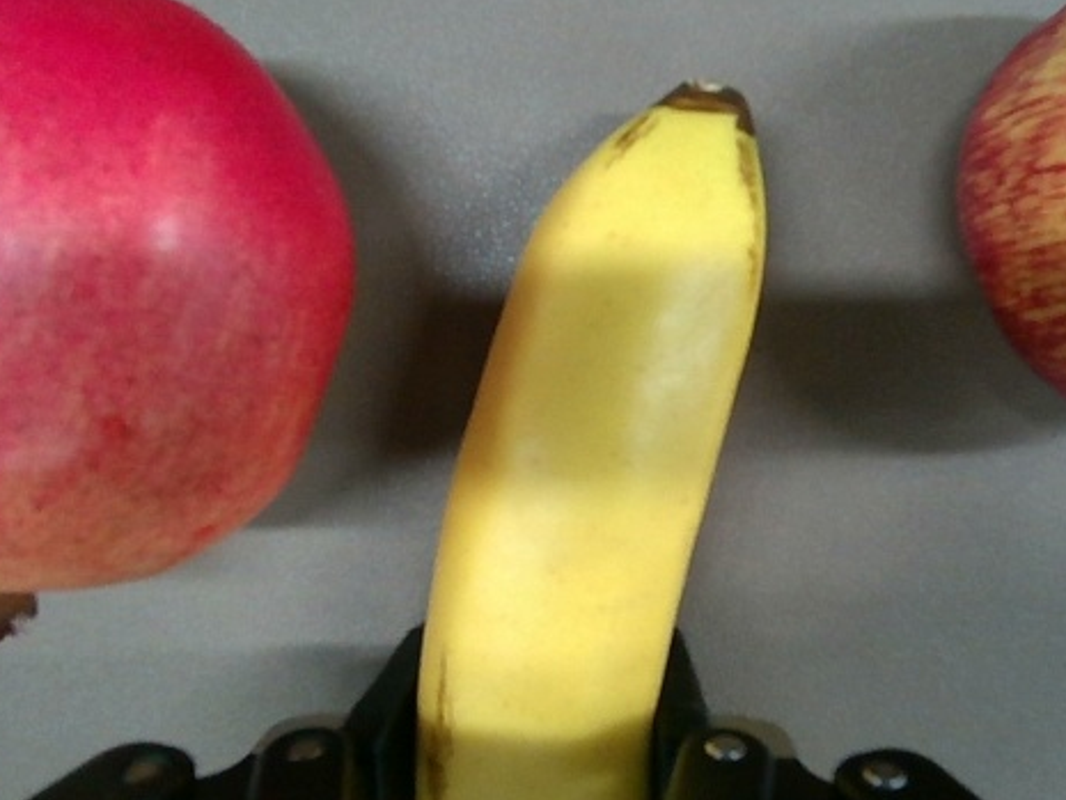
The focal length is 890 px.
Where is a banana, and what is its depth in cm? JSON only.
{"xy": [585, 464], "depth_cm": 11.9}
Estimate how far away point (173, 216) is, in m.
0.089
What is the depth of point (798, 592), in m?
0.159
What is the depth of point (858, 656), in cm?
16.0
